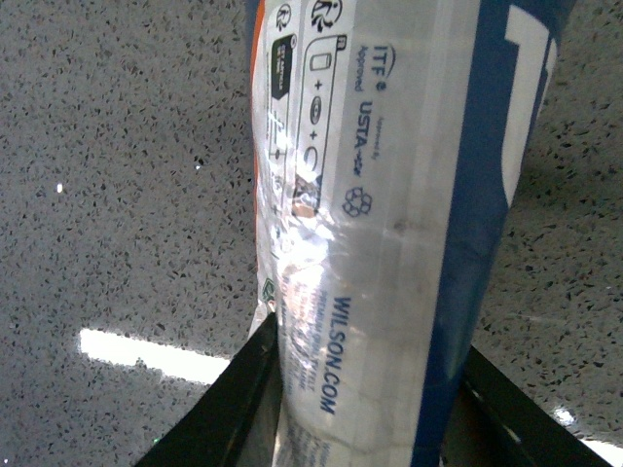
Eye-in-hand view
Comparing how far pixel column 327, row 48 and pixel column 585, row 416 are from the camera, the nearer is pixel column 327, row 48.
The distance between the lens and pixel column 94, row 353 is 181 millimetres.
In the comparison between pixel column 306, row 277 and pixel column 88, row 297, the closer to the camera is pixel column 306, row 277.
